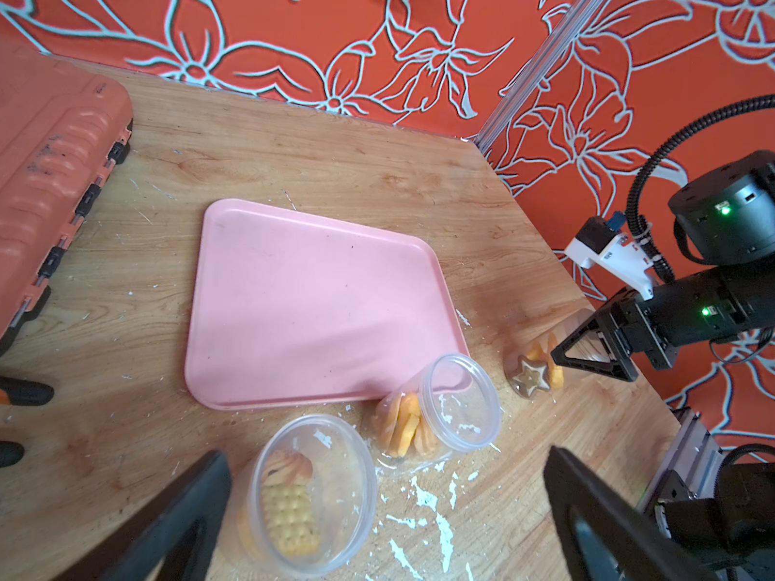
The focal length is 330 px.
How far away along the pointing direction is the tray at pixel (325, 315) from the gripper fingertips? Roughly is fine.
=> Something like 24 cm.
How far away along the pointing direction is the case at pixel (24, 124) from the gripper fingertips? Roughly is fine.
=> Something like 22 cm.
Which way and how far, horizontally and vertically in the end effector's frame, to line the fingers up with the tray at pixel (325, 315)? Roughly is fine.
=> Move 6 cm left and 10 cm down.
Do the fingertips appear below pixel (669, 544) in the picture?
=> No.
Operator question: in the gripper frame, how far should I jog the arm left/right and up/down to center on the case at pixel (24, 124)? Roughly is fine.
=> You'd move 28 cm left and 8 cm up.
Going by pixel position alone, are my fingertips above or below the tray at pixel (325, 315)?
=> In the photo, the fingertips are below the tray at pixel (325, 315).
